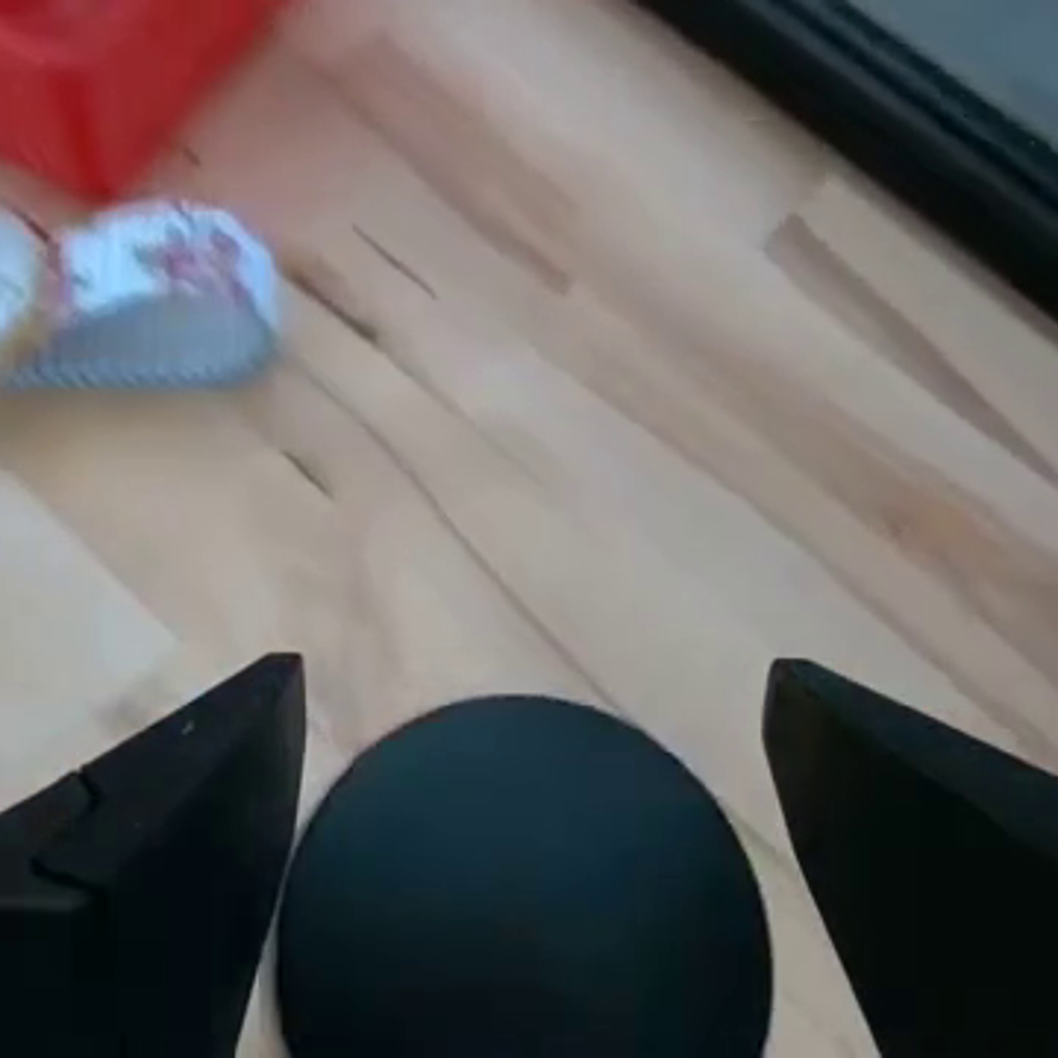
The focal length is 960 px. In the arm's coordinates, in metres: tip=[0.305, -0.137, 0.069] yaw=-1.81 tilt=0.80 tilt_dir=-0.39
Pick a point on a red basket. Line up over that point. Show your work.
Red basket: pixel (57, 77)
Where the gripper would land: (433, 805)
Offset right in the image ≈ -0.080 m
Offset up in the image ≈ 0.121 m
Image right, in the arm's axes = (cos(yaw), sin(yaw)) = (cos(-1.81), sin(-1.81)) = (-0.237, -0.972)
Image up, in the arm's axes = (-sin(yaw), cos(yaw)) = (0.972, -0.237)
Move = offset right · image right + offset up · image up = -0.080 · (-0.237, -0.972) + 0.121 · (0.972, -0.237) = (0.137, 0.049) m
Goal = tip + move = (0.305, -0.137) + (0.137, 0.049) = (0.442, -0.088) m
Distance to move = √(0.137² + 0.049²) = 0.145 m
Already lined up (within 0.02 m)? 0.145 ≥ 0.02, so no
